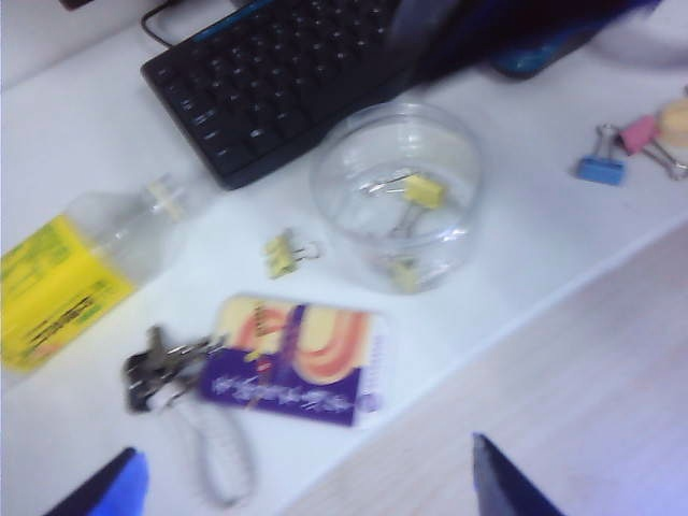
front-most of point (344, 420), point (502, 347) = point (344, 420)
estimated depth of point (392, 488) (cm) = 31
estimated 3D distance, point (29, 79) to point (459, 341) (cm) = 47
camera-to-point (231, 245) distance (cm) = 34
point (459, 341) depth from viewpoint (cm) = 29
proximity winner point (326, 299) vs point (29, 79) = point (326, 299)
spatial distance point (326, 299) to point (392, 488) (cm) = 13
